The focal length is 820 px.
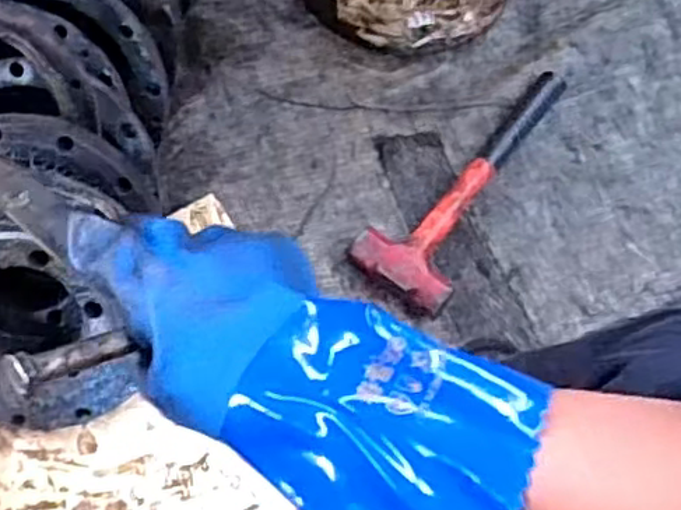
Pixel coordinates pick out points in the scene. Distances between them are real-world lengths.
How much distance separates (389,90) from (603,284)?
0.28 m

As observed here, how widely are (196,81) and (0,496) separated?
444 mm

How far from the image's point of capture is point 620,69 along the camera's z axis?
0.91 meters

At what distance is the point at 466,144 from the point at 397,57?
0.404ft

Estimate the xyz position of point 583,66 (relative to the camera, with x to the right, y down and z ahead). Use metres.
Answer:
(0.256, -0.205, 0.899)

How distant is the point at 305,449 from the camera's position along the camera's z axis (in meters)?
0.33

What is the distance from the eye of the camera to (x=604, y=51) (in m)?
0.91

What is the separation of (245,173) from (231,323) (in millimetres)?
518

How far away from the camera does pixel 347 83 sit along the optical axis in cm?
87.9

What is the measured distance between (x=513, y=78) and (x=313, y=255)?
0.29 metres

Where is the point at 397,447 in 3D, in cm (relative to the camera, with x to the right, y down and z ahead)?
(1.9, 6.9, 32.0)

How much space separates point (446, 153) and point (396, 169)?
56mm

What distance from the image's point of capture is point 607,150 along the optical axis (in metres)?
0.89

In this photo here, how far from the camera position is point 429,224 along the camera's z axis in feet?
2.72

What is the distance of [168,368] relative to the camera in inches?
12.94

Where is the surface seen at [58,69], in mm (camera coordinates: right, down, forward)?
(-235, -155, 648)

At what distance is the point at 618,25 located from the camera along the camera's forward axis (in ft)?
3.03

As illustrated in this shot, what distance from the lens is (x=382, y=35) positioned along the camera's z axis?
0.87 m
